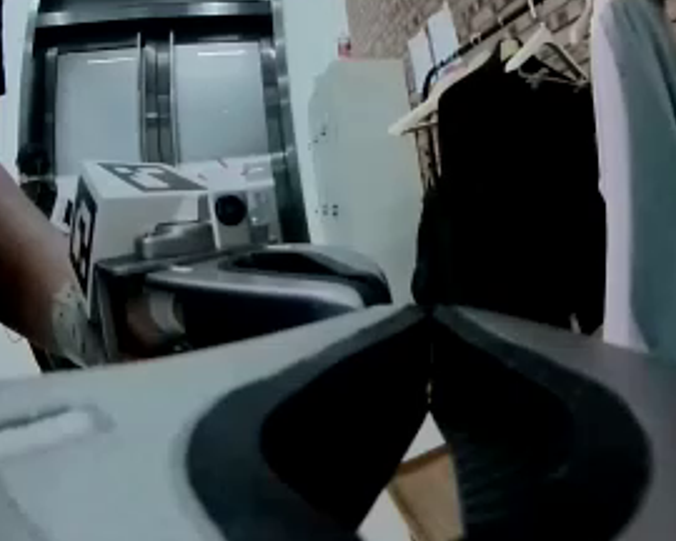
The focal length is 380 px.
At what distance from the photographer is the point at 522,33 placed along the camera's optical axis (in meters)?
0.727

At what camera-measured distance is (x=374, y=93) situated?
182.4cm

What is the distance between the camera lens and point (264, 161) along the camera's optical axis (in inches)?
110.51

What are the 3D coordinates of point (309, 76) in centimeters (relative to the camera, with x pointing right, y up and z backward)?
(-26.8, 140.3, -260.6)

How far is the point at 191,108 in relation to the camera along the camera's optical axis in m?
2.652

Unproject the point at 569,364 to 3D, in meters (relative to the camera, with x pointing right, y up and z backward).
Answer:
(0.046, -0.023, -0.074)

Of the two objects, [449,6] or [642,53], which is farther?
[449,6]

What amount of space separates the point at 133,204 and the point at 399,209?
182.3 cm

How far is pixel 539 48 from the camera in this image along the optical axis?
639 mm

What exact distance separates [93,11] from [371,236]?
2.714 meters

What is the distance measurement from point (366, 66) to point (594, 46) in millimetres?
1627

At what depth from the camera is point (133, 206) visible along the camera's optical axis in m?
0.203

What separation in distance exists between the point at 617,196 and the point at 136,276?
1.668ft

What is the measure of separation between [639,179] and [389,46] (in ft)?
6.595

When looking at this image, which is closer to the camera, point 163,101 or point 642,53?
point 642,53

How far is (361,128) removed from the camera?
1.856 metres

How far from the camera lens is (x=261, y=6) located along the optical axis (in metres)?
2.505

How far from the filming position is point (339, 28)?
8.389 feet

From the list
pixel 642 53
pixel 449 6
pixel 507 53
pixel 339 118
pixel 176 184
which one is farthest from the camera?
pixel 339 118

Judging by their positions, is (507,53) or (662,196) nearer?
(662,196)

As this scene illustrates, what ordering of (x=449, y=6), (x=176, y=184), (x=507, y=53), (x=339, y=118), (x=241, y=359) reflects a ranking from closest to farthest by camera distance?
(x=241, y=359) → (x=176, y=184) → (x=507, y=53) → (x=449, y=6) → (x=339, y=118)

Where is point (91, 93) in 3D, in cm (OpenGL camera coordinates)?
(-190.5, 113.0, -250.9)

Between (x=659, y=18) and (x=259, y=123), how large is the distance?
2735 millimetres
